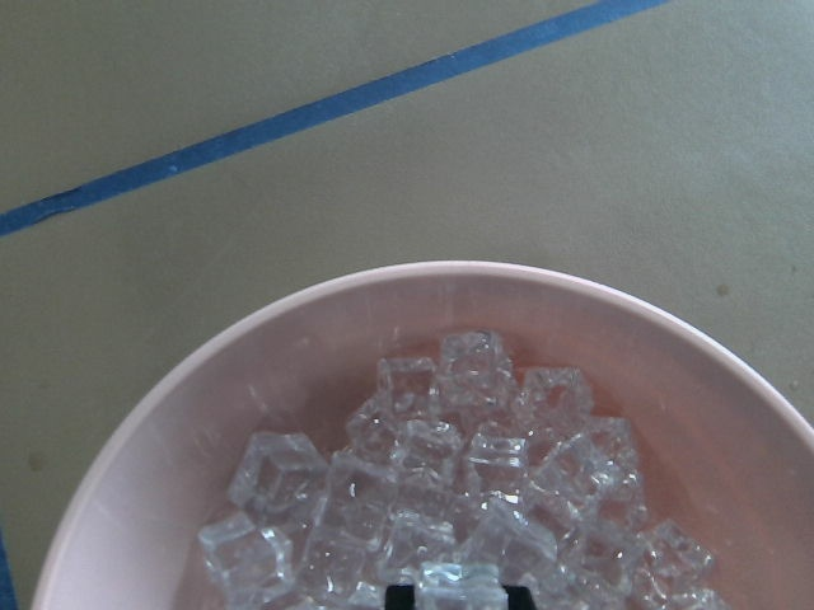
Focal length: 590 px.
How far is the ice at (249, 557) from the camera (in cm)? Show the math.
True size ≈ 2.8 cm
Opposite edges: (210, 576), (289, 540)
Apparent size = √((289 − 210)² + (576 − 540)²) = 87 px
Distance from the camera = focal length × true size ÷ apparent size = 590 × 2.8 ÷ 87 = 19.0 cm
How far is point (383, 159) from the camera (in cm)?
24.7
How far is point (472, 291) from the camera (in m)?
0.153
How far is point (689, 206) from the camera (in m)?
0.237
